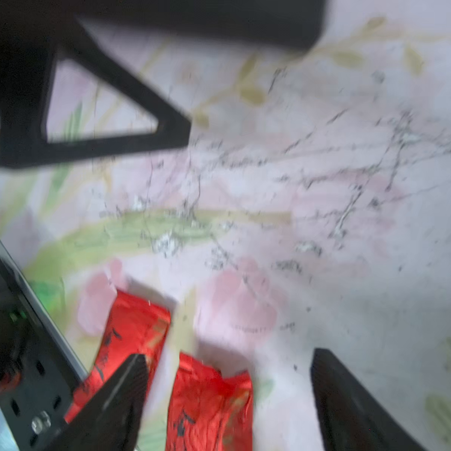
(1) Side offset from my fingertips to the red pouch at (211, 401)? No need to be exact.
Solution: 1 cm to the left.
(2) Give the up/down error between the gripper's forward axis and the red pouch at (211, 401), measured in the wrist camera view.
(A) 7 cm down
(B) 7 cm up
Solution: (A)
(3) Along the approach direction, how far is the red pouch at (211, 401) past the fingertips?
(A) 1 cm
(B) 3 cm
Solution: (B)
